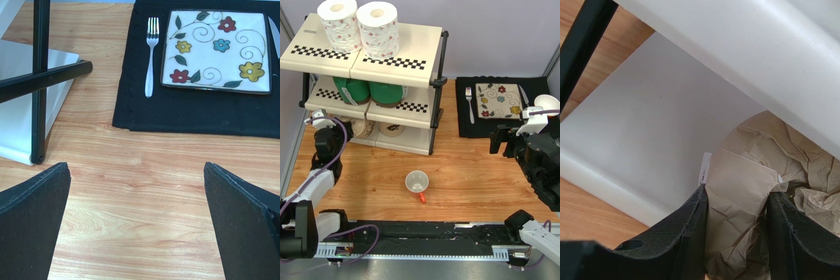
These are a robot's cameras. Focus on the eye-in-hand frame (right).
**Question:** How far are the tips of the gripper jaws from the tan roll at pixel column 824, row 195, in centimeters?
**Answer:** 4.5 centimeters

